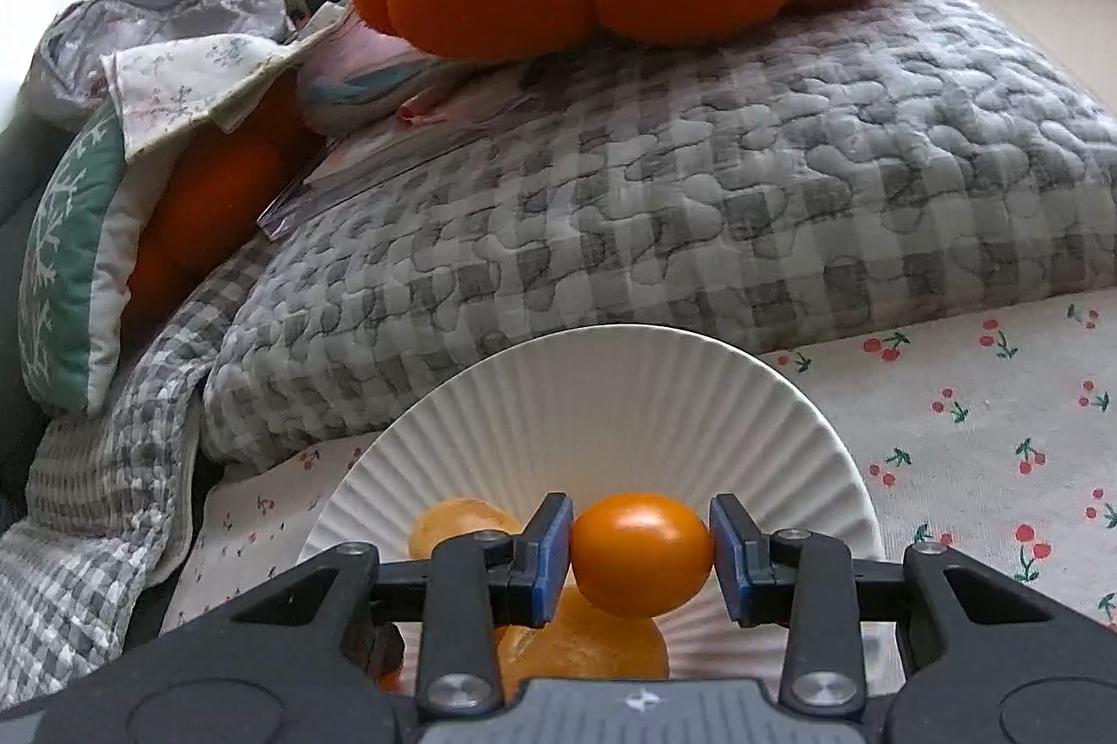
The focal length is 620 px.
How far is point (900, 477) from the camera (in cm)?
18.7
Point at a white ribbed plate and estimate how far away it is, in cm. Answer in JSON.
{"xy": [592, 414], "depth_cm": 21.8}
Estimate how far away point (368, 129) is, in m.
0.446
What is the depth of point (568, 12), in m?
0.275
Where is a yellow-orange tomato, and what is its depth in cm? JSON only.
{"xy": [642, 553], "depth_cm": 12.5}
